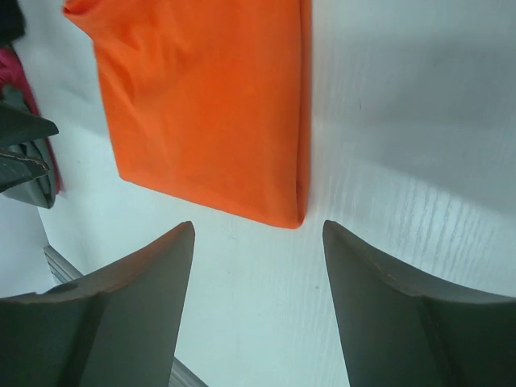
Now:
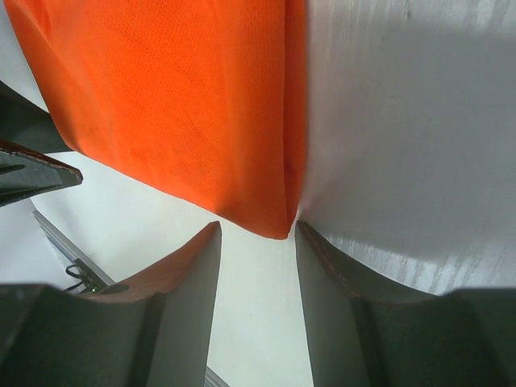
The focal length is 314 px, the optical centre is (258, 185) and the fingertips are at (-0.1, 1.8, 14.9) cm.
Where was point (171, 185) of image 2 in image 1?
[213, 199]
